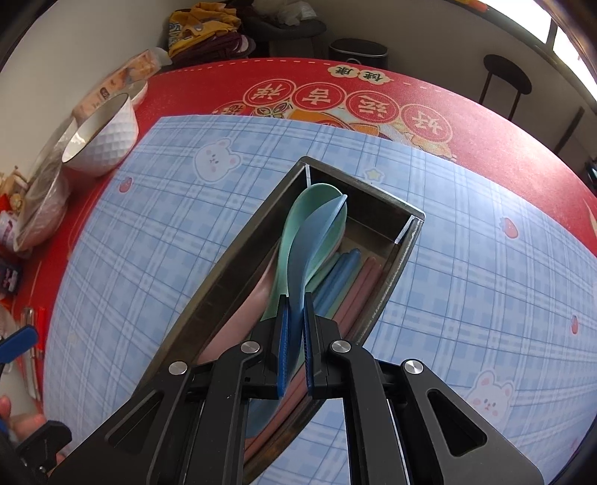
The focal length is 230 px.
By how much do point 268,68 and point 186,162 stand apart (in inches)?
9.54

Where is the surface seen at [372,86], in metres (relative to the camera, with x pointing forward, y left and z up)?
(0.261, -0.113, 0.235)

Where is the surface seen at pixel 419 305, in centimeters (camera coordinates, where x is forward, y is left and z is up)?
(14.9, -9.2, -4.3)

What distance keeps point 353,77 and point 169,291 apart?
1.225 ft

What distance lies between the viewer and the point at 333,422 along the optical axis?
0.408 ft

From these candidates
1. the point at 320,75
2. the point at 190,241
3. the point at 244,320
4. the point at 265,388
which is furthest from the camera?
the point at 320,75

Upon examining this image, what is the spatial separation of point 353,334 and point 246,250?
82 mm

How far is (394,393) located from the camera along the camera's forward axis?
63mm

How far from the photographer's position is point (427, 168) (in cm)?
19.5

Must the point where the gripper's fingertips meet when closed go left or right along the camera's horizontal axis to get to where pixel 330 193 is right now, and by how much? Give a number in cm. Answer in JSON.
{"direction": "right", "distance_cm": 2.2}

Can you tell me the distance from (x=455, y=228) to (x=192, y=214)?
24.2 centimetres

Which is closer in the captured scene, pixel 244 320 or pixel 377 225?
pixel 244 320

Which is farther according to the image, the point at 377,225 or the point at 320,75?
the point at 320,75

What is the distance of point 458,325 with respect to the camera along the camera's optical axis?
138 mm

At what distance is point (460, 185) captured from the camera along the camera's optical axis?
0.184 metres

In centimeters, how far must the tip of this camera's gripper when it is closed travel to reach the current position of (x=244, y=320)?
3.2

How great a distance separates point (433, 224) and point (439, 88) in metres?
0.290

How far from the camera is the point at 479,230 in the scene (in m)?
0.164

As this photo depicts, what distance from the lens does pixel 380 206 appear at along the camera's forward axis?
0.147 metres

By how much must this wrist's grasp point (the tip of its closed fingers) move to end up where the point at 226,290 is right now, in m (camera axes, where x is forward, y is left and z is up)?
(0.018, 0.046, 0.008)

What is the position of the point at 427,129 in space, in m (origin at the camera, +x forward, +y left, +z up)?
(0.218, -0.161, 0.143)

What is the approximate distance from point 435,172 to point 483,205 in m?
0.063

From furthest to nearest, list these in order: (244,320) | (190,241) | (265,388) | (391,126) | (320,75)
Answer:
(320,75) > (391,126) > (190,241) > (244,320) > (265,388)

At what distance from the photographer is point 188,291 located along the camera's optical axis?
0.172 metres

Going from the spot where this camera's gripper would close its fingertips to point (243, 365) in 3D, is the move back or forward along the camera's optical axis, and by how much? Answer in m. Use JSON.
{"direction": "back", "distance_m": 0.062}

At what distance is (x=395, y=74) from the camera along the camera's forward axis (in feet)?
0.912

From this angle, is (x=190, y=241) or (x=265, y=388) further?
(x=190, y=241)
